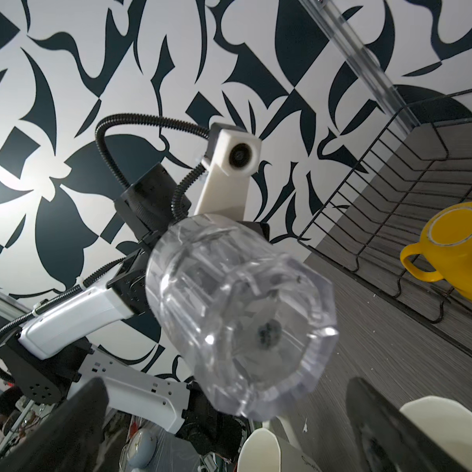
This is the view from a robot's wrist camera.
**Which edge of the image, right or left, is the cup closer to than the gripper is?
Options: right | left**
right

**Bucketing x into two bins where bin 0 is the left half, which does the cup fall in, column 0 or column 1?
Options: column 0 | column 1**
column 1

